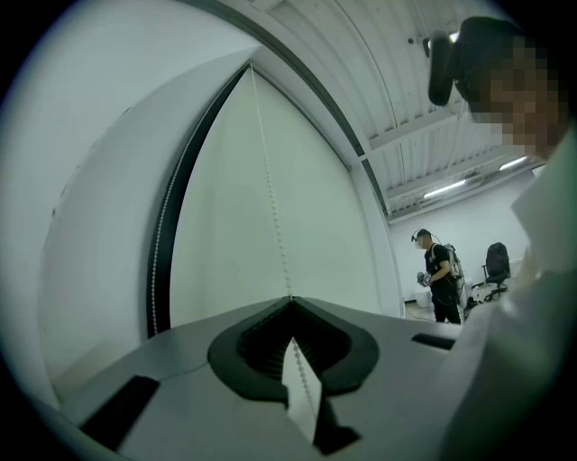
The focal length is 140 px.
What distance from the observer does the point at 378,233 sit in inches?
46.65

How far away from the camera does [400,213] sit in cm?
304.5

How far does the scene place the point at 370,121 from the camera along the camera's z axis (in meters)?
1.15

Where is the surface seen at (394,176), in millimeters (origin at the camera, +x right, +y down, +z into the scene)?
(1986, -1018, 2058)

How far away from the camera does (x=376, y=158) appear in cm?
165.2

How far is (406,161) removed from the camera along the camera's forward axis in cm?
168.9

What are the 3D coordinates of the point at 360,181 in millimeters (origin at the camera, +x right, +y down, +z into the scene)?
(826, -573, 1402)

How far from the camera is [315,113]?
34.46 inches

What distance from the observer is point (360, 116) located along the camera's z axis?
1.10m

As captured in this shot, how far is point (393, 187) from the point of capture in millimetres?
2368

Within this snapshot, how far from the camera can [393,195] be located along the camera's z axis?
2380 millimetres

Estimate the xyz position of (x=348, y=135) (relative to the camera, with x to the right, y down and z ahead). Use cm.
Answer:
(65.9, -105.1, 123.3)
